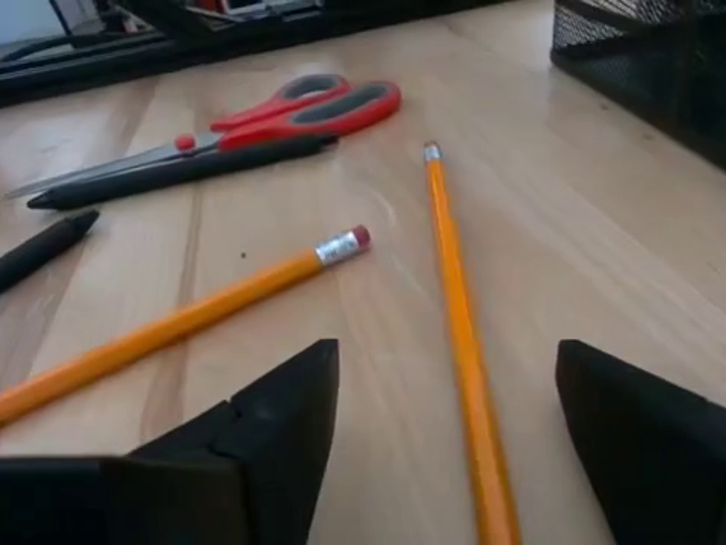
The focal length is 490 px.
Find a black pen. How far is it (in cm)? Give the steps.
Pixel: (130, 182)
Edges: (27, 206), (336, 136)
Span in pixels = √((336 - 27)² + (206 - 136)²) = 317 px
Real span ≈ 13.8 cm
Depth = focal length · real span / span in pixels = 490 · 13.8 / 317 = 21.3 cm
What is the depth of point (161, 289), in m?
0.16
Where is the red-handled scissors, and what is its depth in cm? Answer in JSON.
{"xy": [318, 105], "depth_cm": 24.2}
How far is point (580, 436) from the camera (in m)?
0.10
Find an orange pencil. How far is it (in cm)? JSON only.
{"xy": [106, 358], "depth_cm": 13.5}
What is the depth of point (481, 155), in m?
0.21
